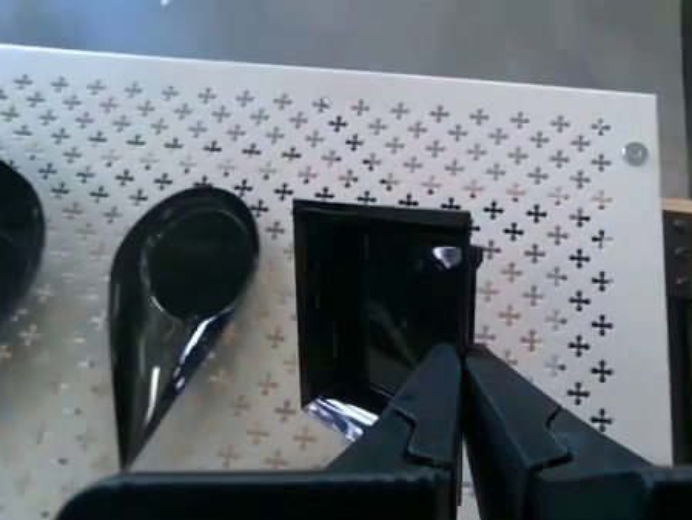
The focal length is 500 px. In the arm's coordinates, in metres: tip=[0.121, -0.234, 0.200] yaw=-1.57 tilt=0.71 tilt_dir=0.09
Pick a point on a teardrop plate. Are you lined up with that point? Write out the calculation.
Teardrop plate: at (184, 310)
Going straight down, the gripper lands at: (460, 396)
Gap right in the picture ≈ -0.090 m
Gap up in the picture ≈ 0.025 m
Picture right, in the arm's axes = (cos(yaw), sin(yaw)) = (cos(-1.57), sin(-1.57)) = (0.001, -1.000)
Picture up, in the arm's axes = (-sin(yaw), cos(yaw)) = (1.000, 0.001)
Move = gap right · picture right + gap up · picture up = -0.090 · (0.001, -1.000) + 0.025 · (1.000, 0.001) = (0.025, 0.090) m
Goal = tip + move = (0.121, -0.234) + (0.025, 0.090) = (0.146, -0.144) m
Distance to move = √(0.025² + 0.090²) = 0.093 m
Lined up (within 0.02 m)? 0.093 ≥ 0.02, so no
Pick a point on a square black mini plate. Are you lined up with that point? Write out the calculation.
Square black mini plate: at (378, 293)
Going straight down, the gripper lands at: (460, 396)
Gap right in the picture ≈ -0.021 m
Gap up in the picture ≈ 0.019 m
Picture right, in the arm's axes = (cos(yaw), sin(yaw)) = (cos(-1.57), sin(-1.57)) = (0.001, -1.000)
Picture up, in the arm's axes = (-sin(yaw), cos(yaw)) = (1.000, 0.001)
Move = gap right · picture right + gap up · picture up = -0.021 · (0.001, -1.000) + 0.019 · (1.000, 0.001) = (0.019, 0.021) m
Goal = tip + move = (0.121, -0.234) + (0.019, 0.021) = (0.140, -0.213) m
Distance to move = √(0.019² + 0.021²) = 0.028 m
Lined up (within 0.02 m)? 0.028 ≥ 0.02, so no
